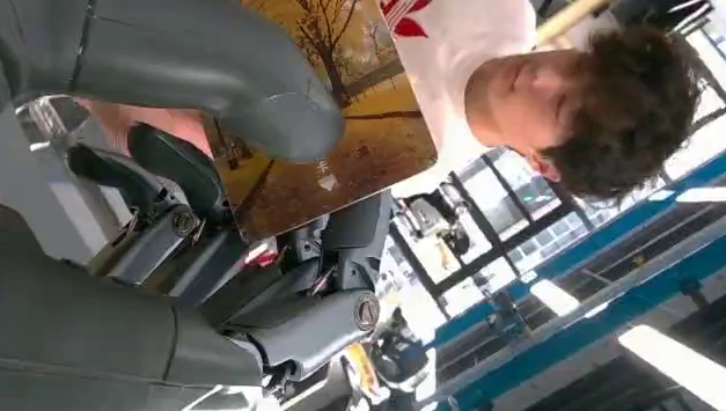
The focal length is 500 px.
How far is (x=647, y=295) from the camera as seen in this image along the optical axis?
160.73 inches

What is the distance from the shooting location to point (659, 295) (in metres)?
4.069

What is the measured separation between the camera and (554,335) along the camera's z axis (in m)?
4.162

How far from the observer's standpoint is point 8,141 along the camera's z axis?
1400mm

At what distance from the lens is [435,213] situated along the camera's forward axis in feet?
14.401

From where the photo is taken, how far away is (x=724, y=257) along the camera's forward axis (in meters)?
3.968

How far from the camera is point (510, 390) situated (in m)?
4.233

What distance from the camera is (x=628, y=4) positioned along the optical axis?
9.006ft

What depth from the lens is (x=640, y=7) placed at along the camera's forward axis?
9.005 ft
